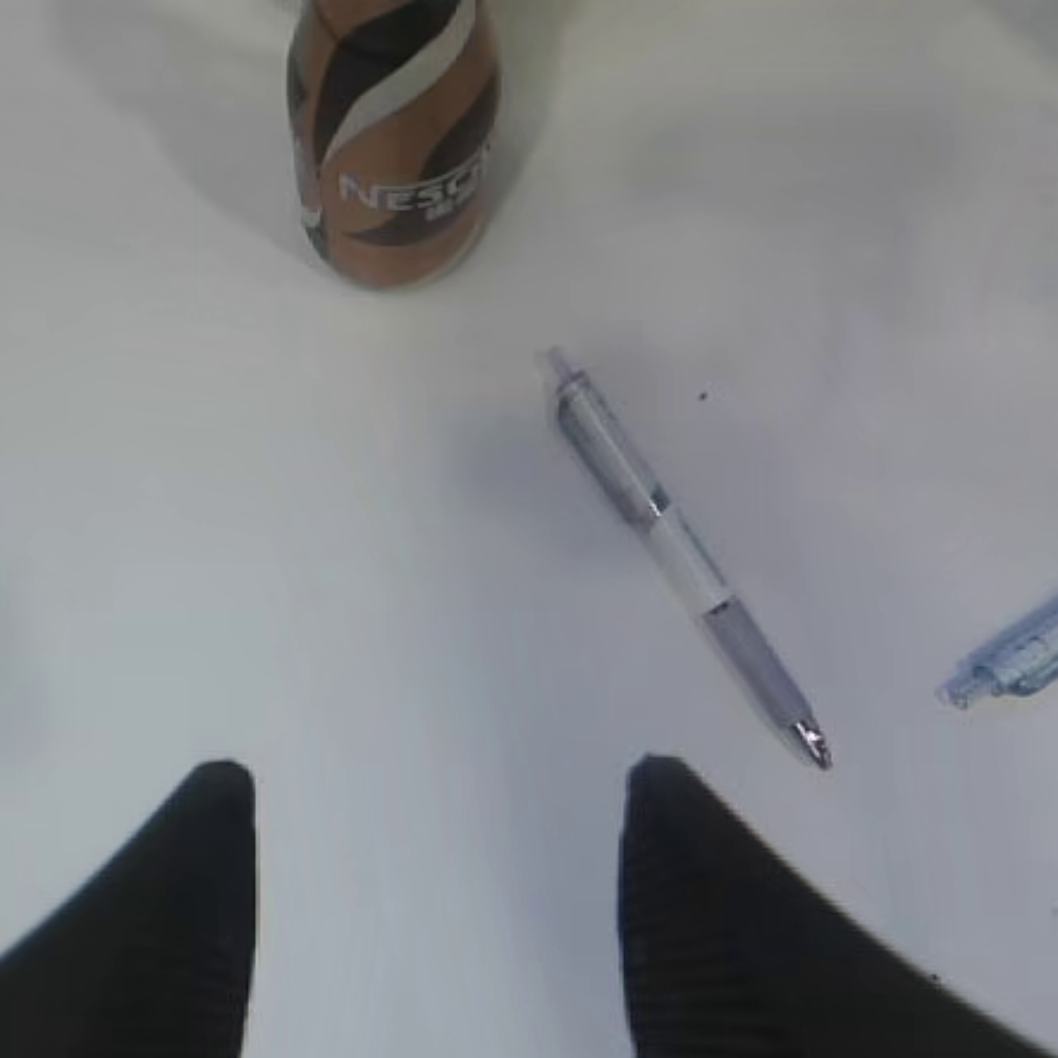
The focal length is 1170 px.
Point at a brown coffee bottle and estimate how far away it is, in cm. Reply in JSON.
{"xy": [397, 132], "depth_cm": 29.4}
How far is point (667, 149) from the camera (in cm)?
39.4
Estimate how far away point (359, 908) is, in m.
0.331
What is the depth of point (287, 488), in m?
0.360
